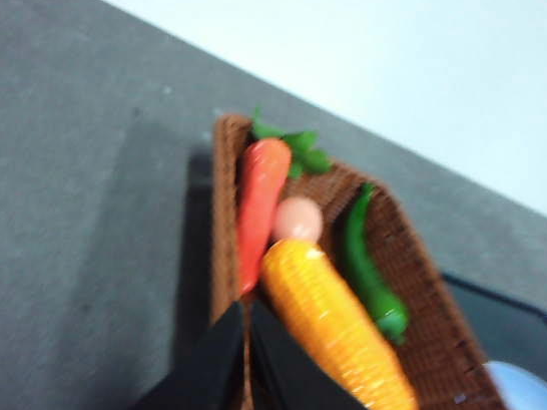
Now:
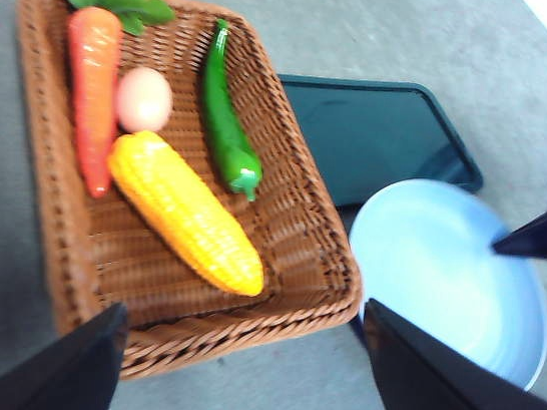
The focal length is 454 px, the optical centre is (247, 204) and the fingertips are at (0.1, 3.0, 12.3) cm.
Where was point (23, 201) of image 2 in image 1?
[170, 280]
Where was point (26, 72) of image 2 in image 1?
[216, 164]
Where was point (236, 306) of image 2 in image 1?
out of view
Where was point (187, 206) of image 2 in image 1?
[343, 316]
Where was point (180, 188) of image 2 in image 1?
[336, 298]
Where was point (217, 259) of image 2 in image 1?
[370, 384]
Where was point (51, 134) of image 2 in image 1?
[230, 212]
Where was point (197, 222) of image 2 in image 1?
[352, 336]
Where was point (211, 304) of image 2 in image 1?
out of view
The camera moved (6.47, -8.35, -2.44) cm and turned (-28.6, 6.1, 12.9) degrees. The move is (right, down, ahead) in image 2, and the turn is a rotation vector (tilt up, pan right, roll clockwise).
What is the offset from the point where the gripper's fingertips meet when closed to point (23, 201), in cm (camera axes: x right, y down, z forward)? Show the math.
In image 1: (170, 280)
Lens distortion: small
With the camera's turn undone = (170, 280) rotated by (28.6, -6.1, -12.9) degrees = (108, 70)
Parallax in y = 70 - 201 = -131 px
Pixels from centre = 70 - 204 = -134 px
Depth = (focal length * move down - pixels from centre * move ahead) / parallax = (454 * (-8.35) - (-134) * (-2.44)) / (-131) = (-3790.9 - 326.96) / (-131) = -4117.86 / (-131) = 31.4 cm
Right of the camera: about -15.4 cm
Down from the camera: about -0.1 cm
From the fingertips = (right, down, depth) - fingertips = (-15.4, -0.1, 31.4) - (0.1, 3.0, 12.3) = (-15.5, -3.1, 19.1) cm
If I closed now, would that point be between the fingertips? no
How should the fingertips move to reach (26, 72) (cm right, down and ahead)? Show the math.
In image 1: (216, 164)
Lens distortion: small
With the camera's turn undone = (216, 164) rotated by (28.6, -6.1, -12.9) degrees = (116, -82)
Parallax in y = -82 - 72 = -154 px
Pixels from centre = -82 - 204 = -286 px
Depth = (focal length * move down - pixels from centre * move ahead) / parallax = (454 * (-8.35) - (-286) * (-2.44)) / (-154) = (-3790.9 - 697.84) / (-154) = -4488.74 / (-154) = 29.1 cm
Right of the camera = (x - centre x) * depth / focal length = (26 - 247) * 29.1 / 454 = -14.2 cm
Down from the camera = (y - centre y) * depth / focal length = (72 - 204) * 29.1 / 454 = -8.5 cm
From the fingertips = (right, down, depth) - fingertips = (-14.2, -8.5, 29.1) - (0.1, 3.0, 12.3) = (-14.3, -11.5, 16.8) cm
If I closed now, would that point be between the fingertips? no
